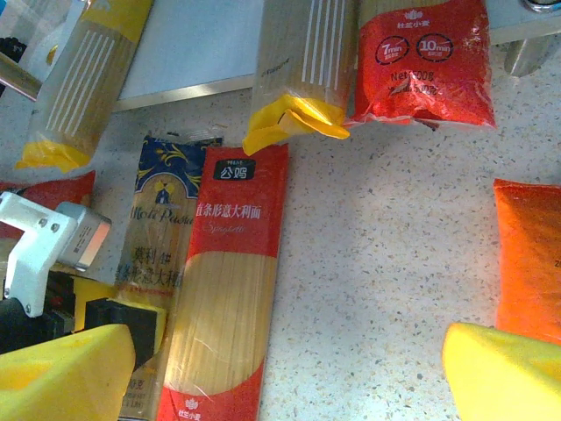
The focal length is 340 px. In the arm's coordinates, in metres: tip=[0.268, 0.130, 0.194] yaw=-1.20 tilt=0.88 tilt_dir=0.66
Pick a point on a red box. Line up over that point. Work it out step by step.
Red box: pixel (232, 281)
Where the gripper would land: (367, 343)
Gap right in the image ≈ -0.099 m
Gap up in the image ≈ 0.048 m
Image right, in the arm's axes = (cos(yaw), sin(yaw)) = (cos(-1.20), sin(-1.20)) = (0.362, -0.932)
Image up, in the arm's axes = (-sin(yaw), cos(yaw)) = (0.932, 0.362)
Move = gap right × image right + gap up × image up = -0.099 × (0.362, -0.932) + 0.048 × (0.932, 0.362) = (0.009, 0.110) m
Goal = tip + move = (0.268, 0.130) + (0.009, 0.110) = (0.277, 0.240) m
Length of the move = √(0.009² + 0.110²) = 0.110 m
Already lined up (within 0.02 m)? 0.110 ≥ 0.02, so no
